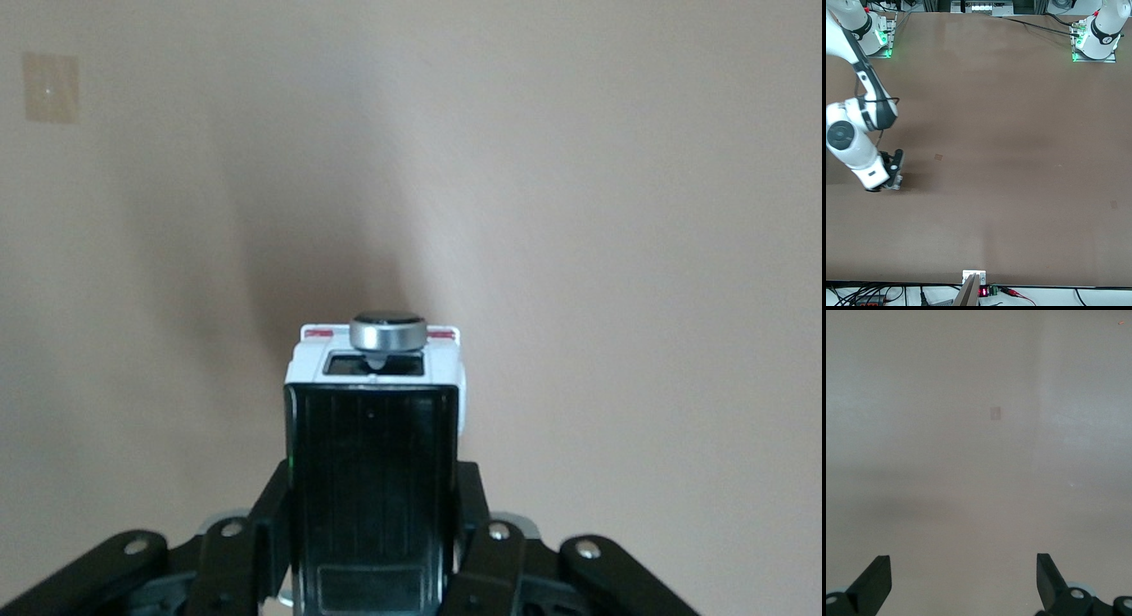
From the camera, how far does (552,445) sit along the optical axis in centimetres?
26.9

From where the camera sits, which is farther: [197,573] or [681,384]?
[681,384]

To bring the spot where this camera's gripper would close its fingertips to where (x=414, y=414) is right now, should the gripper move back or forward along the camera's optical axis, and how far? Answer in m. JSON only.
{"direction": "back", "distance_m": 0.037}

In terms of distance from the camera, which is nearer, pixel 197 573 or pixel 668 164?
pixel 197 573

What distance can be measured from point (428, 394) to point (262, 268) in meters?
0.146

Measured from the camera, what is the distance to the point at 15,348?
239mm

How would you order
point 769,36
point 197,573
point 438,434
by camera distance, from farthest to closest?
point 769,36 → point 438,434 → point 197,573

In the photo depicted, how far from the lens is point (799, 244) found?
0.858 ft

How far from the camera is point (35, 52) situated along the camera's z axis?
0.719ft

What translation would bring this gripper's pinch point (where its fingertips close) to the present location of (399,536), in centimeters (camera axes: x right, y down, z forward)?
(0.7, 0.0, -3.2)

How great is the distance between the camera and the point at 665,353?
26.6 centimetres

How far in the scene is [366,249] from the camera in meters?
0.245

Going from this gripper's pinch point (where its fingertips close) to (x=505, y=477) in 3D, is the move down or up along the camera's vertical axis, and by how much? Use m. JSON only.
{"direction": "down", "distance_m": 0.032}

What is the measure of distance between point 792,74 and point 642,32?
0.081 metres

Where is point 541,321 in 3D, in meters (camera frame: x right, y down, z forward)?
(0.066, 0.006, 0.257)

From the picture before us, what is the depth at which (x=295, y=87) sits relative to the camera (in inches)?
9.06

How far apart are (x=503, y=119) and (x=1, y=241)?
0.244 metres

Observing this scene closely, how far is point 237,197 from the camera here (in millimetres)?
236

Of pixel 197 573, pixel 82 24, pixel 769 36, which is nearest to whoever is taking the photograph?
pixel 197 573

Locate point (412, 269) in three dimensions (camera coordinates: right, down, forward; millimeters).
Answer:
(-1, -20, 248)

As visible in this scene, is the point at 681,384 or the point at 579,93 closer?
the point at 579,93

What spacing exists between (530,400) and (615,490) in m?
0.075

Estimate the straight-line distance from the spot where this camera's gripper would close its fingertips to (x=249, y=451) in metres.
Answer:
0.119

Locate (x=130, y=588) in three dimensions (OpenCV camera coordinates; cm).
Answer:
(-5.7, 5.6, 9.9)

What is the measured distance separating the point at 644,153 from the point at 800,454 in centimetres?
19.6

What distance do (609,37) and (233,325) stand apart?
23.0 cm

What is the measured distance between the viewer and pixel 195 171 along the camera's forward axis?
0.232m
